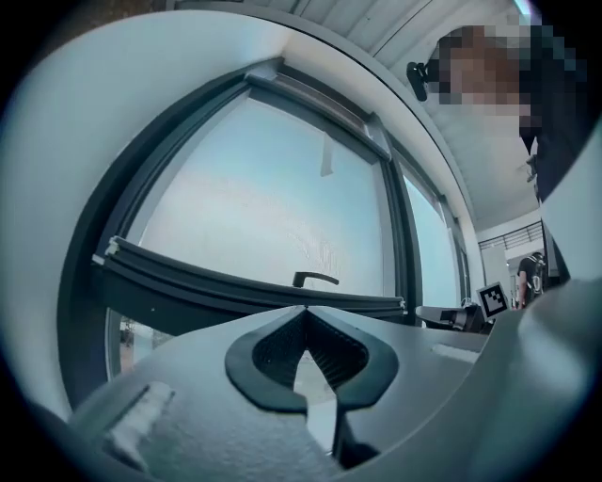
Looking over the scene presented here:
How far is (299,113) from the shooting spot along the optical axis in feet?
1.703

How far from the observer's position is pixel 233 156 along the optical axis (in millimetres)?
369

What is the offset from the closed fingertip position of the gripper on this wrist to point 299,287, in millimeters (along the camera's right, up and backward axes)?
(-17, -65, -206)

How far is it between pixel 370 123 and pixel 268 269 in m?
1.342

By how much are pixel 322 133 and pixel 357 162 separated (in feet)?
0.768

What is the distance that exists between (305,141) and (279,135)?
0.360ft

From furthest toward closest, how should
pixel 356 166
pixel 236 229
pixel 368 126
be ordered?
pixel 368 126
pixel 356 166
pixel 236 229

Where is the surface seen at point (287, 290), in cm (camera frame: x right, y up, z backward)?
(-3.2, -10.8, -27.1)

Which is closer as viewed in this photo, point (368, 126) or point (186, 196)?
point (186, 196)

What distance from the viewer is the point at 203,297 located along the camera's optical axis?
0.642ft

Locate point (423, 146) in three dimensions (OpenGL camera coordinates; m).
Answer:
(1.273, 0.954, -1.079)

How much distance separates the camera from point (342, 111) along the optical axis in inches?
35.96

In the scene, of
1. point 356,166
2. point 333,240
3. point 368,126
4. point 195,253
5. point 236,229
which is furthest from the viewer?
point 368,126

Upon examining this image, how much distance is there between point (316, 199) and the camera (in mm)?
460

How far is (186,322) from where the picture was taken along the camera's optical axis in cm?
17.3

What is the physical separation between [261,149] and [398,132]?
1.435 meters

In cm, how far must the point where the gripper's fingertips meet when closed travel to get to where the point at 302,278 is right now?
23.0

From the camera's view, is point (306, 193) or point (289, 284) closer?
point (289, 284)

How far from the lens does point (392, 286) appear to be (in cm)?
46.3

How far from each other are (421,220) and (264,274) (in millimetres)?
1172

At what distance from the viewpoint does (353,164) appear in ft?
2.084

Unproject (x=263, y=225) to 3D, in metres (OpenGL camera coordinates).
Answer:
(-0.102, 0.028, -0.356)

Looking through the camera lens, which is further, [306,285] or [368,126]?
[368,126]

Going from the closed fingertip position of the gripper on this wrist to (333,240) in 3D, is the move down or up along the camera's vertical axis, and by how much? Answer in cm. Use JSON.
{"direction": "up", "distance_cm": 4.0}

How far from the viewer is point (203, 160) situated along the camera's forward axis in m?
0.324

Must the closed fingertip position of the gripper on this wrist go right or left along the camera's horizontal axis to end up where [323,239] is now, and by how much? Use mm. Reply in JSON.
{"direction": "right", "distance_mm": 51}

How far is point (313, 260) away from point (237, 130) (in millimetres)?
504
